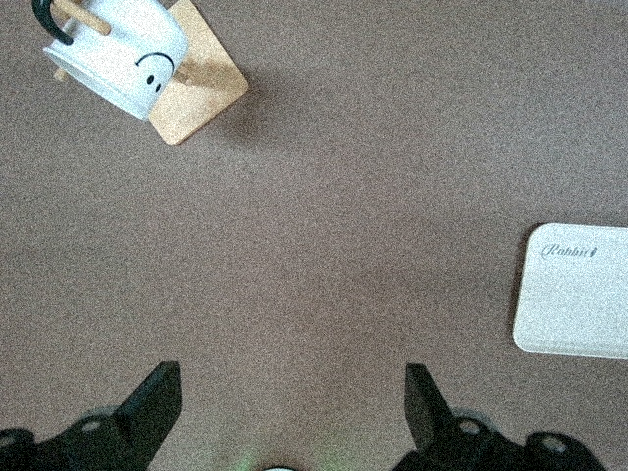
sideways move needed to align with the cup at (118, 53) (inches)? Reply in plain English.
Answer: That's 6.1 inches to the left.
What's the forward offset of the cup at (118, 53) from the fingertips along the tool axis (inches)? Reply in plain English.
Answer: Something like 6.6 inches.
